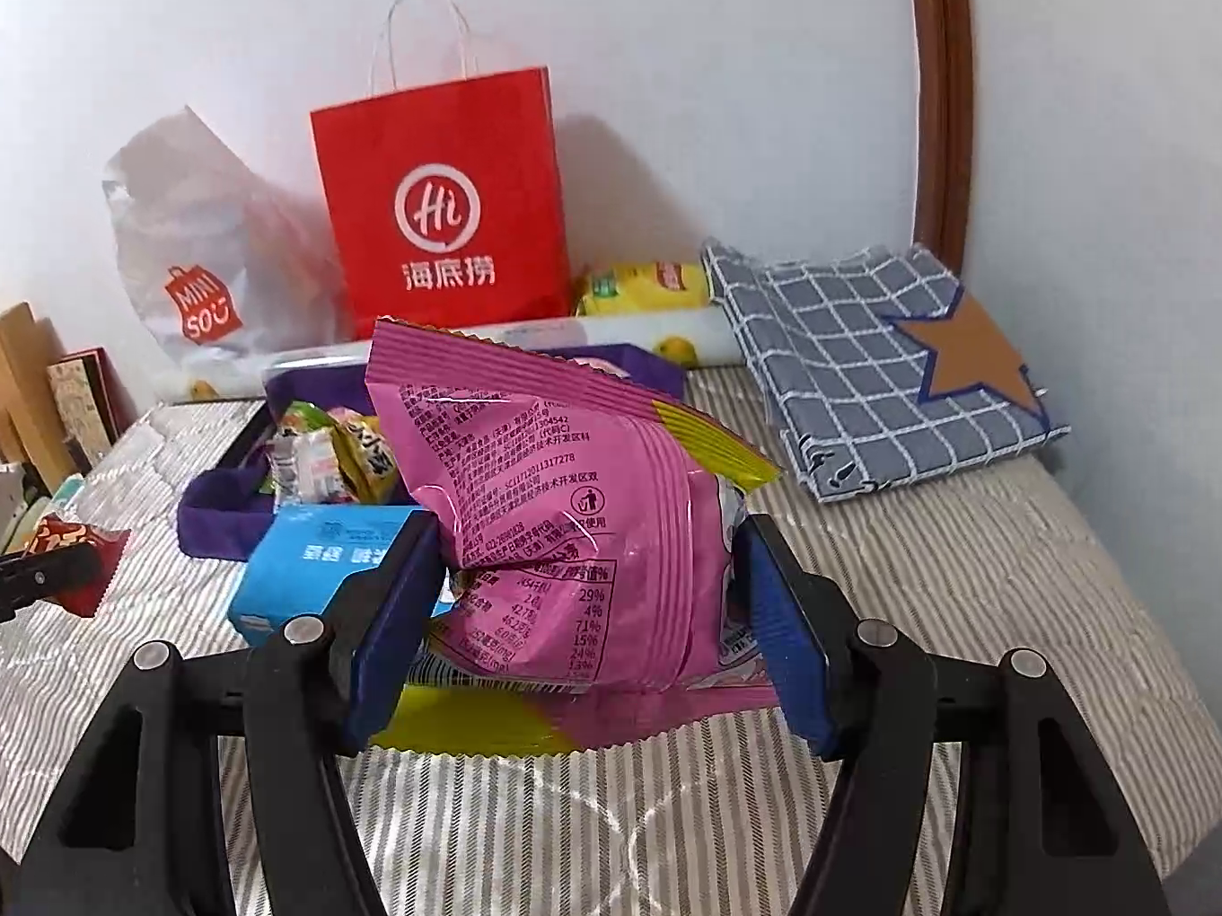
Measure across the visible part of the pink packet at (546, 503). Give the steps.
Real size: about 6.1 cm
Opposite edges: (438, 515), (732, 483)
Size in pixels = sqrt((732 - 438)^2 + (515 - 483)^2) = 296 px
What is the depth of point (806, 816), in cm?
16.5
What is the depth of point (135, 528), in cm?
33.7
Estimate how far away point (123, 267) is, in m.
0.442
